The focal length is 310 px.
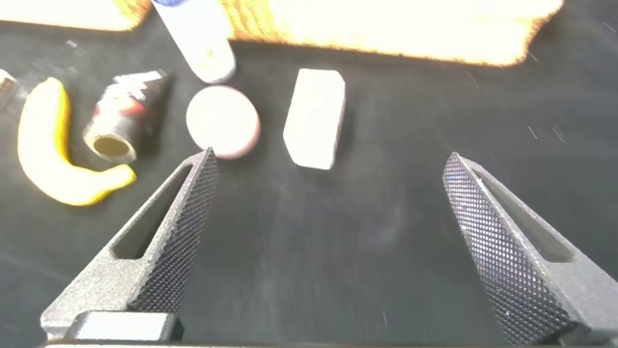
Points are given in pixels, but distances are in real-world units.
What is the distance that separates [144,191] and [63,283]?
0.357 ft

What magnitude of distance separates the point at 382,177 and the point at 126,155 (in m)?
0.26

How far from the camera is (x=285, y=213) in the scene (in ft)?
0.95

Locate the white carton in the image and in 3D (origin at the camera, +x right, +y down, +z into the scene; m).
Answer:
(316,117), at (0.008, -0.054, 0.285)

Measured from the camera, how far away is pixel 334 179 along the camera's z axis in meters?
0.30

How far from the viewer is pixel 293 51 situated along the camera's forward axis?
14.76 inches

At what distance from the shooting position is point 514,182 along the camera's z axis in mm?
276

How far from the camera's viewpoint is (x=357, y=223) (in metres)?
0.28

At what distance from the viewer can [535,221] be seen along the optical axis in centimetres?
8.9

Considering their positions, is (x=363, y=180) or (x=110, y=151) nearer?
(x=363, y=180)

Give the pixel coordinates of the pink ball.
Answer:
(222, 120)

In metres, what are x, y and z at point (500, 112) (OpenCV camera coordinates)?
(0.192, -0.064, 0.309)

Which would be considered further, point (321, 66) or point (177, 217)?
point (321, 66)

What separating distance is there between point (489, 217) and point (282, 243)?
20.4cm

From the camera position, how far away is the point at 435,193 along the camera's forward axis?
0.921 feet

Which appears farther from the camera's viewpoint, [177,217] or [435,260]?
[435,260]

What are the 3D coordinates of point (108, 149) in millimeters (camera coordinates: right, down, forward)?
(-200, -28, 314)

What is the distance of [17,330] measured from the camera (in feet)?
0.91

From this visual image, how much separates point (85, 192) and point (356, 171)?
26.5 cm
